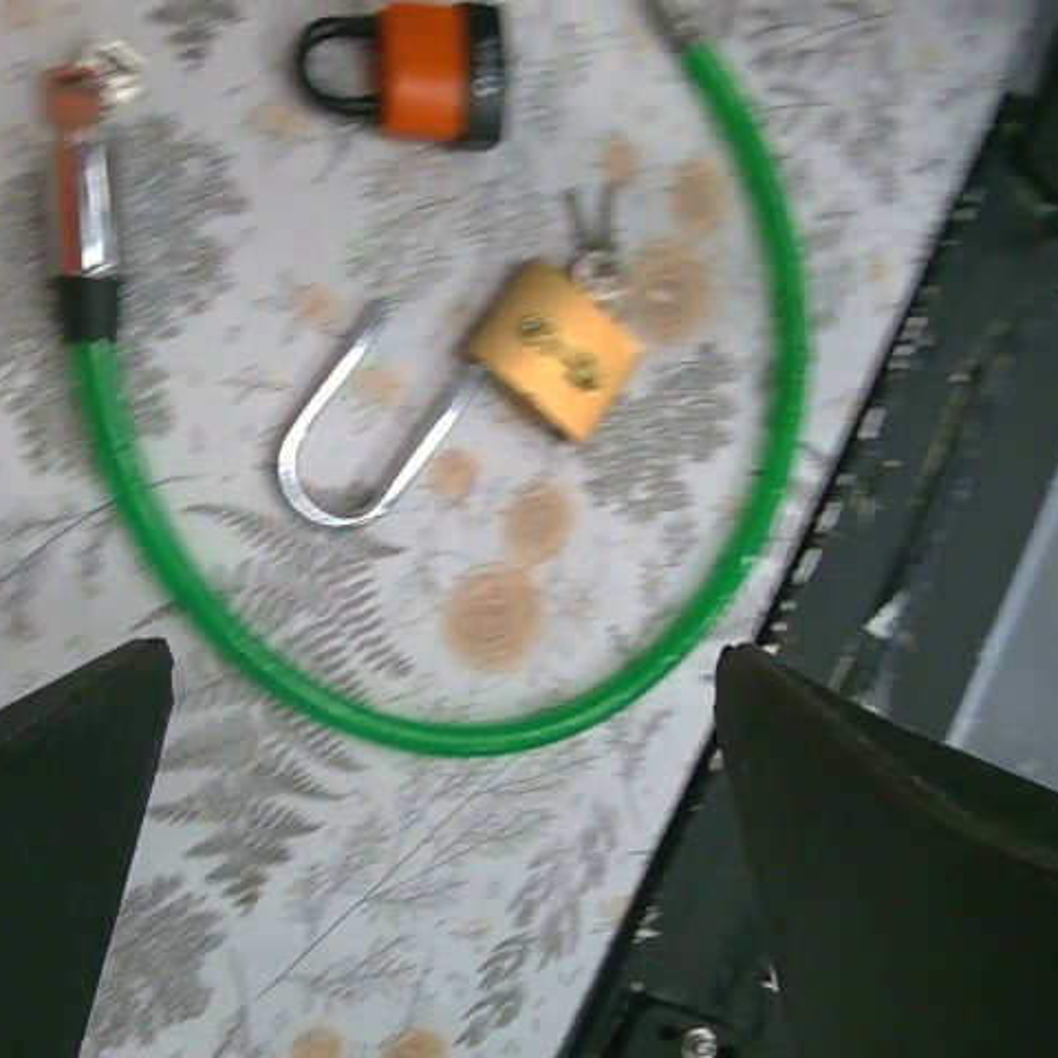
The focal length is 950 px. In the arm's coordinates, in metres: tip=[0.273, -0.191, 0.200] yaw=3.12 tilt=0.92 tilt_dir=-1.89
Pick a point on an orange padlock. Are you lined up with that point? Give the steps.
Orange padlock: at (468, 65)
Going straight down, the gripper lands at: (245, 589)
Gap right in the image ≈ 0.066 m
Gap up in the image ≈ 0.176 m
Image right, in the arm's axes = (cos(yaw), sin(yaw)) = (cos(3.12), sin(3.12)) = (-1.000, 0.022)
Image up, in the arm's axes = (-sin(yaw), cos(yaw)) = (-0.022, -1.000)
Move = gap right × image right + gap up × image up = 0.066 × (-1.000, 0.022) + 0.176 × (-0.022, -1.000) = (-0.070, -0.175) m
Goal = tip + move = (0.273, -0.191) + (-0.070, -0.175) = (0.203, -0.366) m
Distance to move = √((-0.070)² + (-0.175)²) = 0.188 m
Lined up (within 0.02 m)? 0.188 ≥ 0.02, so no
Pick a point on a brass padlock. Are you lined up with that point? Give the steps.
Brass padlock: at (558, 351)
Going straight down, the gripper lands at: (245, 589)
Gap right in the image ≈ 0.108 m
Gap up in the image ≈ 0.086 m
Image right, in the arm's axes = (cos(yaw), sin(yaw)) = (cos(3.12), sin(3.12)) = (-1.000, 0.022)
Image up, in the arm's axes = (-sin(yaw), cos(yaw)) = (-0.022, -1.000)
Move = gap right × image right + gap up × image up = 0.108 × (-1.000, 0.022) + 0.086 × (-0.022, -1.000) = (-0.110, -0.084) m
Goal = tip + move = (0.273, -0.191) + (-0.110, -0.084) = (0.163, -0.275) m
Distance to move = √((-0.110)² + (-0.084)²) = 0.138 m
Lined up (within 0.02 m)? 0.138 ≥ 0.02, so no
